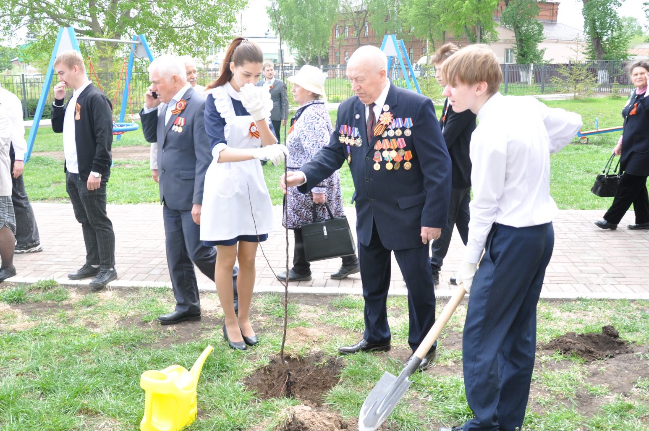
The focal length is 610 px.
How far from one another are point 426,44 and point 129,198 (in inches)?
2056

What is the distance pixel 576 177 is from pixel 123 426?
391 inches

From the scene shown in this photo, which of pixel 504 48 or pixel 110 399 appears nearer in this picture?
pixel 110 399

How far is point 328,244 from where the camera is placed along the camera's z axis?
525 centimetres

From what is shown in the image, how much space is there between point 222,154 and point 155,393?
4.84 feet

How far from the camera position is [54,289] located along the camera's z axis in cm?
558

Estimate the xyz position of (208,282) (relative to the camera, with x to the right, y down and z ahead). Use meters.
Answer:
(-1.11, 0.65, 5.86)

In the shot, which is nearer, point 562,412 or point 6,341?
point 562,412

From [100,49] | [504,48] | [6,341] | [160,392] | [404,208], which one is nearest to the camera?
[160,392]

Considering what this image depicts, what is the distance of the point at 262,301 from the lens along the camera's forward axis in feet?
17.5

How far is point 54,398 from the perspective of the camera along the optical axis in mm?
3525

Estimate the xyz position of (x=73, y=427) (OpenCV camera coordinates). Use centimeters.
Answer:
(-137, 115, 327)

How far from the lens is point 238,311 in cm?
444

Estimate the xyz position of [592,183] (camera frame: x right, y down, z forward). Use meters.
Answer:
(4.62, -0.55, 10.82)

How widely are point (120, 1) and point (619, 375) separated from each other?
24657 millimetres

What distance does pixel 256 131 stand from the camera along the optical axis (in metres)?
3.97

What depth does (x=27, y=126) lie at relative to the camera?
22.3m

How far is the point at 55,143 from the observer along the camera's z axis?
58.9 ft

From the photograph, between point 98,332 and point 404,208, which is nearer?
point 404,208

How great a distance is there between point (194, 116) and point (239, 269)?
1149 mm

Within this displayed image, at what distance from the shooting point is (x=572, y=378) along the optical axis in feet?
12.6

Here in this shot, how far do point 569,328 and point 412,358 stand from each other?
2164mm

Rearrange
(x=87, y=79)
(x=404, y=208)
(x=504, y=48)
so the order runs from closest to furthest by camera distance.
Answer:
(x=404, y=208) < (x=87, y=79) < (x=504, y=48)
